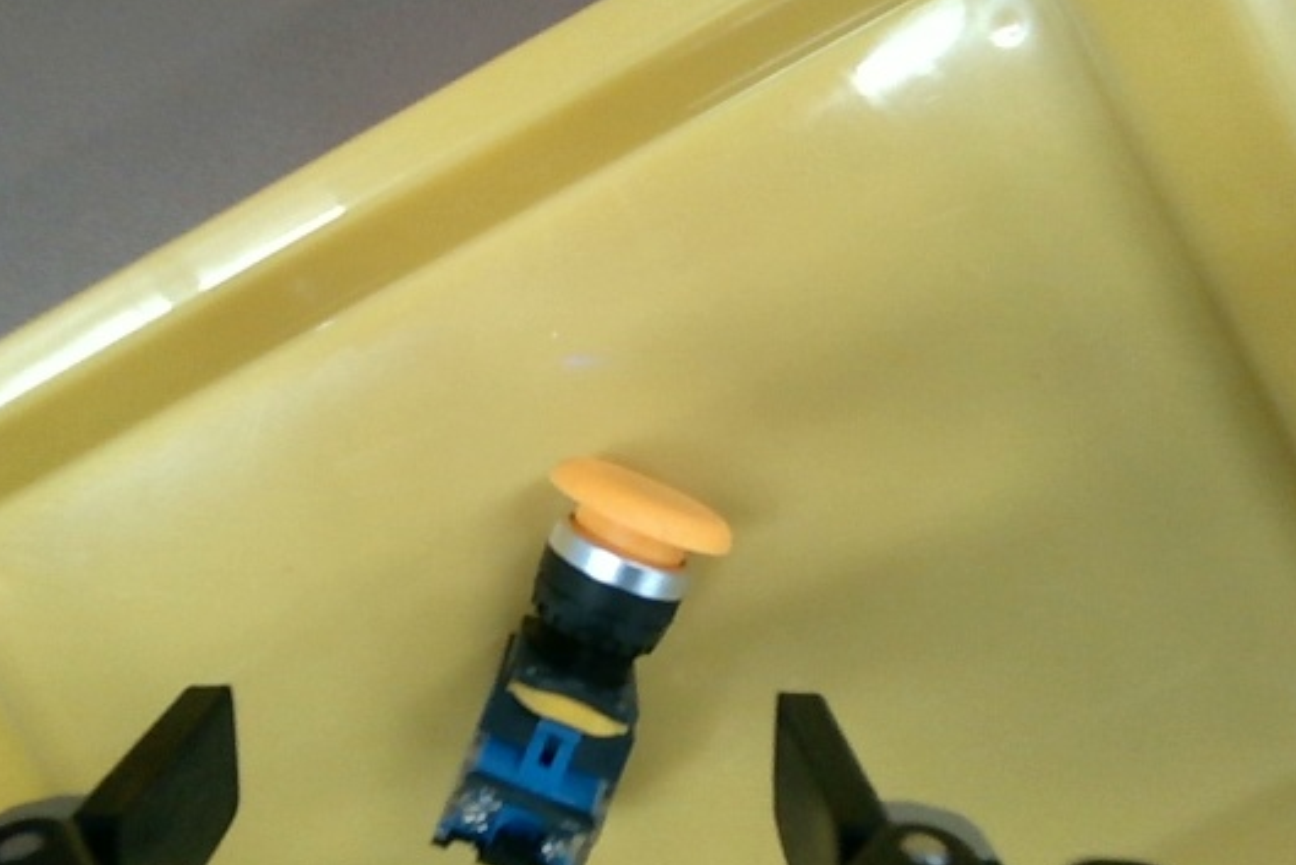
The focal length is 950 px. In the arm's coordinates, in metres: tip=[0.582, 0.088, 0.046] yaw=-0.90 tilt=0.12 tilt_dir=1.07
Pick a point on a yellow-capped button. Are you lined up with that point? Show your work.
Yellow-capped button: pixel (589, 675)
Where the gripper would land: (523, 696)
Offset right in the picture ~ 0.012 m
Offset up in the picture ~ 0.003 m
Picture right, in the arm's axes = (cos(yaw), sin(yaw)) = (cos(-0.90), sin(-0.90)) = (0.622, -0.783)
Picture up, in the arm's axes = (-sin(yaw), cos(yaw)) = (0.783, 0.622)
Move = offset right * picture right + offset up * picture up = 0.012 * (0.622, -0.783) + 0.003 * (0.783, 0.622) = (0.010, -0.008) m
New position = tip + move = (0.582, 0.088) + (0.010, -0.008) = (0.592, 0.080) m
Length of the move = sqrt(0.010**2 + (-0.008)**2) = 0.013 m
Lined up (within 0.02 m)? 0.013 < 0.02, so yes
